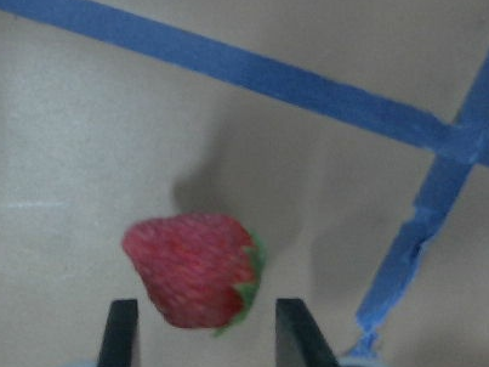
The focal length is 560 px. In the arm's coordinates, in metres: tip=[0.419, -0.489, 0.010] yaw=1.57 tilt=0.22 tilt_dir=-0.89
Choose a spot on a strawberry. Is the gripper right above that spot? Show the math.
Strawberry: pixel (194, 270)
Spot straight below the gripper: (212, 307)
Gap right in the picture ≈ -0.002 m
Gap up in the picture ≈ 0.026 m
Picture right, in the arm's axes = (cos(yaw), sin(yaw)) = (cos(1.57), sin(1.57)) = (0.001, 1.000)
Picture up, in the arm's axes = (-sin(yaw), cos(yaw)) = (-1.000, 0.001)
Move = gap right * picture right + gap up * picture up = -0.002 * (0.001, 1.000) + 0.026 * (-1.000, 0.001) = (-0.026, -0.002) m
New position = tip + move = (0.419, -0.489) + (-0.026, -0.002) = (0.393, -0.491) m
Distance to move = sqrt((-0.026)^2 + (-0.002)^2) = 0.026 m
Lined up (within 0.02 m)? 0.026 >= 0.02, so no
